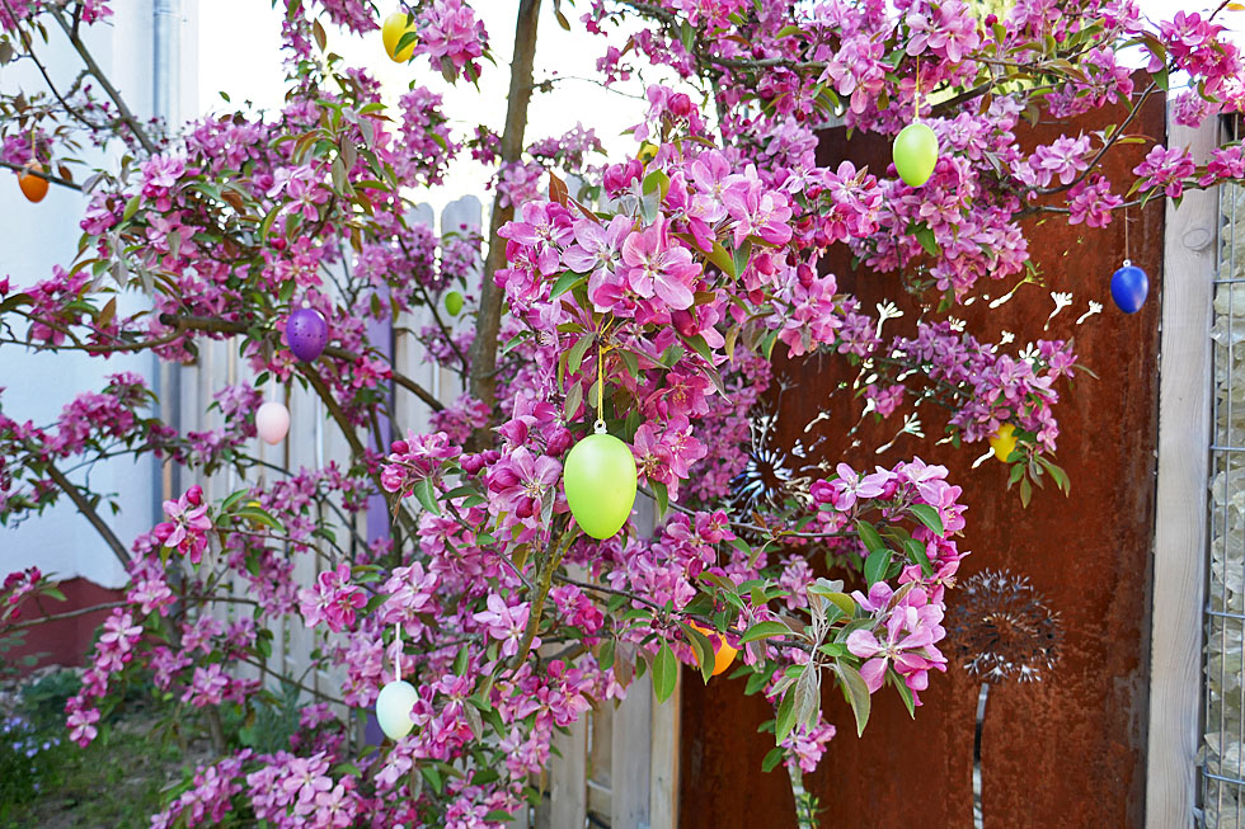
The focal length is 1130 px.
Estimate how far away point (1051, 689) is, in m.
2.33
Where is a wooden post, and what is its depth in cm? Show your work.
Location: (1182, 499)
Edges: (1166, 824), (1192, 128)
Span in pixels = sqrt((1192 - 1166)**2 + (824 - 128)**2) = 696 px
Actual span ~ 135.0 cm
Depth = focal length * actual span / span in pixels = 1130 * 135.0 / 696 = 219.2 cm
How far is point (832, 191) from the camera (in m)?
1.68
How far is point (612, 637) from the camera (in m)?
1.79
